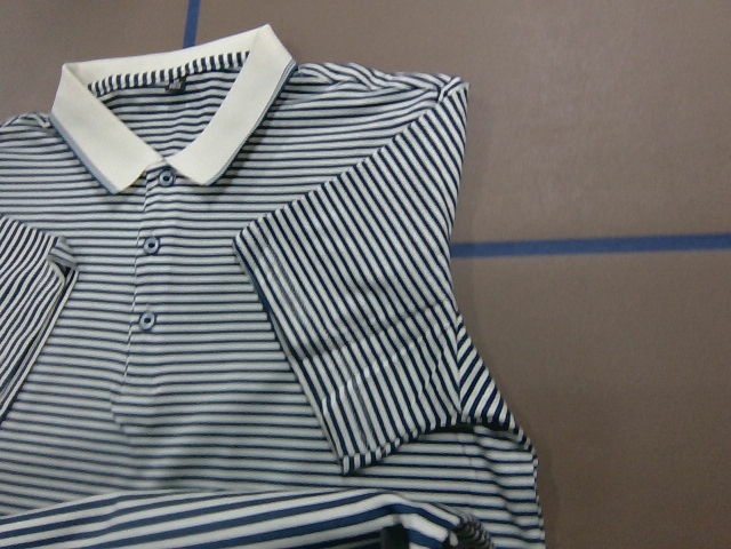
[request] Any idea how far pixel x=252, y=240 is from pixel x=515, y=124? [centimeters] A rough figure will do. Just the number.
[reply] 19
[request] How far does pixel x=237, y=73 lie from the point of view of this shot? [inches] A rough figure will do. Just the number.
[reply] 15
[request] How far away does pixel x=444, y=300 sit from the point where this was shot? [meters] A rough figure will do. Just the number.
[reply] 0.31
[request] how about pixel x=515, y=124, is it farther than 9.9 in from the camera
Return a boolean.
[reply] true
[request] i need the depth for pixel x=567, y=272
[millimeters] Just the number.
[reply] 313
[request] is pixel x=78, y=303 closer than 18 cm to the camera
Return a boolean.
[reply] false
